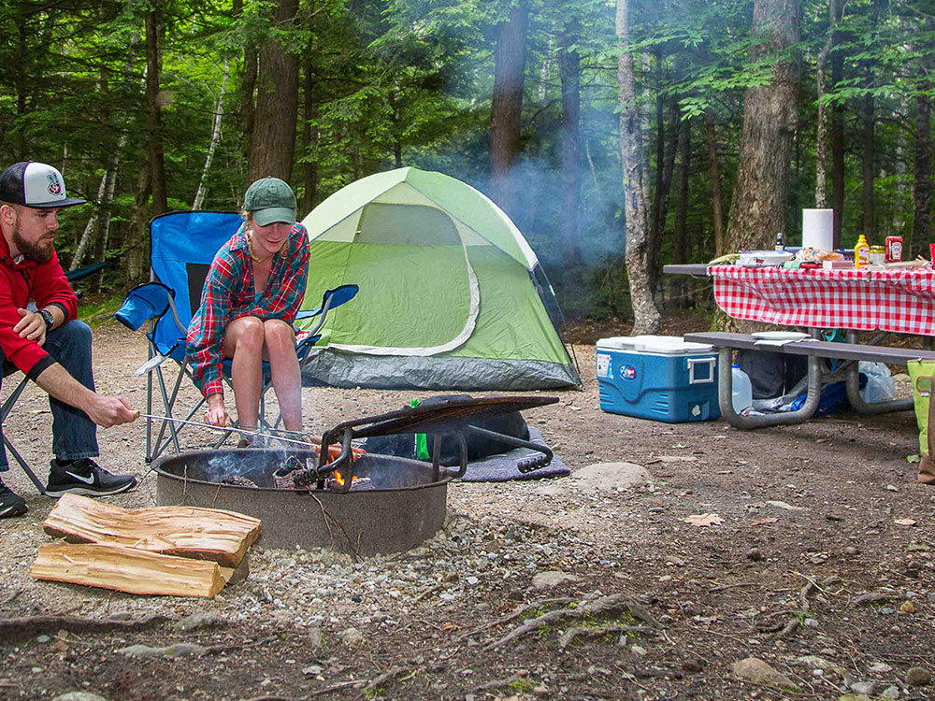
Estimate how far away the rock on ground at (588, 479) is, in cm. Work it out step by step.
Opposite edges: (539, 488), (653, 481)
Real size ≈ 38.6 cm
Size in pixels = √((653 - 539)² + (488 - 481)²) = 114 px
Focal length ≈ 1060 px
Depth = focal length · real size / size in pixels = 1060 · 38.6 / 114 = 358.9 cm
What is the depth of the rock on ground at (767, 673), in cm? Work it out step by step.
Opposite edges: (730, 666), (797, 686)
Real size ≈ 12.4 cm
Size in pixels = √((797 - 730)² + (686 - 666)²) = 70 px
Depth = focal length · real size / size in pixels = 1060 · 12.4 / 70 = 187.8 cm
